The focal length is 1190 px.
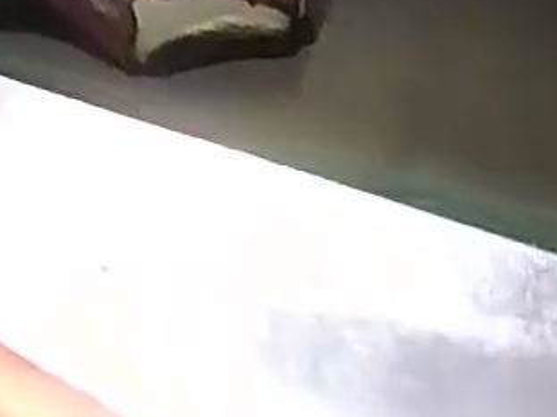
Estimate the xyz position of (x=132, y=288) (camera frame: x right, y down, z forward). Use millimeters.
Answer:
(-86, 47, 710)

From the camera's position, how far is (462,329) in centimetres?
68.5

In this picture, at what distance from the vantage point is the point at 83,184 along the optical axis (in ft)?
2.40

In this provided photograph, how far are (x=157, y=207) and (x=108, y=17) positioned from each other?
6.10 inches

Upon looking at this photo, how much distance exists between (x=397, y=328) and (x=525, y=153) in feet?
0.73

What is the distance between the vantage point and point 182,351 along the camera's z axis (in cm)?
69.4

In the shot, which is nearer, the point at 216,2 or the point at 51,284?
the point at 51,284

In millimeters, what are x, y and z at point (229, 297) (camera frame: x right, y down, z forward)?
(-29, 53, 706)

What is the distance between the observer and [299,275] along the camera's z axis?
27.88 inches

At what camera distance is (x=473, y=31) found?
3.024 ft

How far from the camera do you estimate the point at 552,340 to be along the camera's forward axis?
2.228 feet

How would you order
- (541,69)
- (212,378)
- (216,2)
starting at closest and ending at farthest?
(212,378) → (216,2) → (541,69)

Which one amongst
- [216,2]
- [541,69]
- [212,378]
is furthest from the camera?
[541,69]

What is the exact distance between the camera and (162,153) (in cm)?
73.7

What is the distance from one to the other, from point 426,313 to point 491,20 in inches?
12.69

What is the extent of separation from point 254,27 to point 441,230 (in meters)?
0.20

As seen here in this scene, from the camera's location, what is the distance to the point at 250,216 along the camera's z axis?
0.72 metres

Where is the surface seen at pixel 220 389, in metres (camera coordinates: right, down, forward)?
(-0.033, 0.103, 0.681)

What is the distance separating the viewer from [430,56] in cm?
92.7

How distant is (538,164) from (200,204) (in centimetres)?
25.6

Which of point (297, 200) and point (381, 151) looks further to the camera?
point (381, 151)

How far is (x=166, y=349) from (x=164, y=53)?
0.709ft
